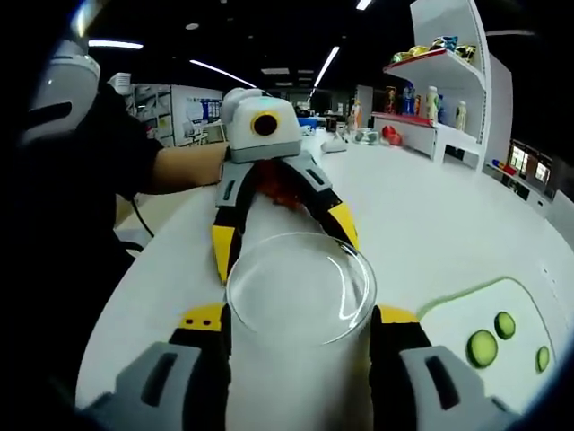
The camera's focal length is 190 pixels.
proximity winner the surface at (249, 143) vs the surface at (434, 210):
The surface at (249, 143)
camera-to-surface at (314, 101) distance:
562.9cm
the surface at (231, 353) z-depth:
8.9cm
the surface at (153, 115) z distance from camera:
293.7cm
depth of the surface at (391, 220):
22.0cm
